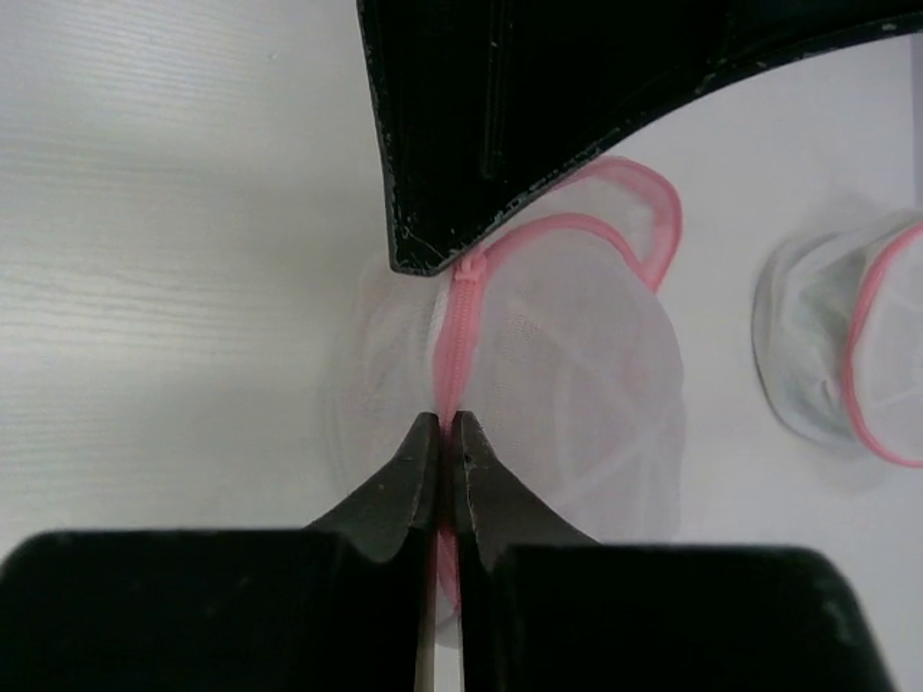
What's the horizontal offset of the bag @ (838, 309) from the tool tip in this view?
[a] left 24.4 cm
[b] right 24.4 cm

[b]

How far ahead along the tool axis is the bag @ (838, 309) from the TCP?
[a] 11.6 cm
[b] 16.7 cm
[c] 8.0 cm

[b]

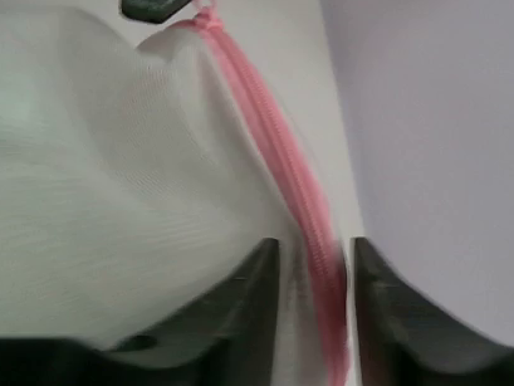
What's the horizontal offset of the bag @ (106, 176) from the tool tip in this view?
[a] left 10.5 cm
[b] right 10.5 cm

[a]

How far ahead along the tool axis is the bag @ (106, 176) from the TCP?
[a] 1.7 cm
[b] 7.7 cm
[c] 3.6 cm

[b]

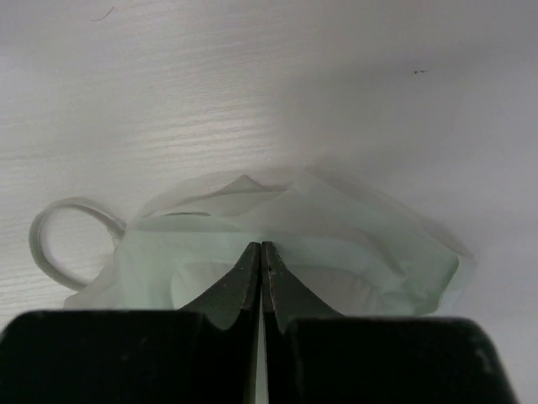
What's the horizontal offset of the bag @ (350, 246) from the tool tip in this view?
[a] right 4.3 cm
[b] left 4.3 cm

[a]

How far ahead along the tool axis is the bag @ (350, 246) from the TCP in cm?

0.7 cm

